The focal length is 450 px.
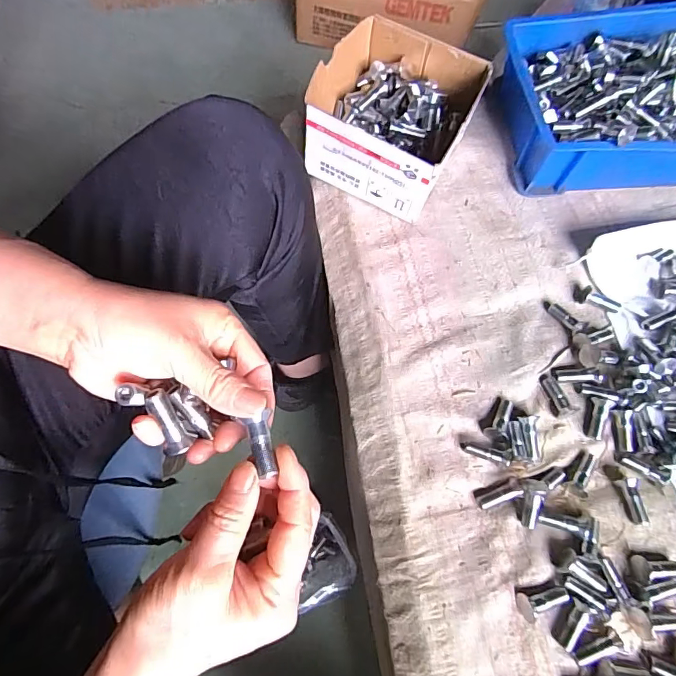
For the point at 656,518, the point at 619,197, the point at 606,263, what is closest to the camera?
the point at 656,518

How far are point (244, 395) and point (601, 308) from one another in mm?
373

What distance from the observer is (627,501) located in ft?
1.21

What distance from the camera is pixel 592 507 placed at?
1.205 feet

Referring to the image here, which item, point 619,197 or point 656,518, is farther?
point 619,197

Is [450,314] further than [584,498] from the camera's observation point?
Yes

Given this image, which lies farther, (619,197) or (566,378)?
(619,197)

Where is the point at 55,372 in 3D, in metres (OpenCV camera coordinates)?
(-0.222, 0.027, 0.357)

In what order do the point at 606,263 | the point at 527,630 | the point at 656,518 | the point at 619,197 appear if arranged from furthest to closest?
the point at 619,197, the point at 606,263, the point at 656,518, the point at 527,630

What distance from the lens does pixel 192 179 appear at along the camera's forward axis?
309 mm

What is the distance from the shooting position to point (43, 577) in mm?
357

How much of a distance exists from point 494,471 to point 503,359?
10.1cm

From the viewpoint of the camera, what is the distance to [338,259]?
1.471 feet

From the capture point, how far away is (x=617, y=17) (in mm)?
465

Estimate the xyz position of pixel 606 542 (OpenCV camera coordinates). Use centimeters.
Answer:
(21.1, 16.1, 35.6)

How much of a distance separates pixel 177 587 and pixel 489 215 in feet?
1.39

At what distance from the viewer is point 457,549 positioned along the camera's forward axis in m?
0.35

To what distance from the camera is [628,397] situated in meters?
0.39

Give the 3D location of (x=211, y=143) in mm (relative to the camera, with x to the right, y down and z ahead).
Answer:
(-85, -131, 305)

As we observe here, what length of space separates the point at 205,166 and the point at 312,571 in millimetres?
500

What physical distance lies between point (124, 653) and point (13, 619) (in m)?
0.20

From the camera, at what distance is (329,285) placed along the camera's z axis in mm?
447

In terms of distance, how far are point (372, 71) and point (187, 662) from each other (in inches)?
20.37
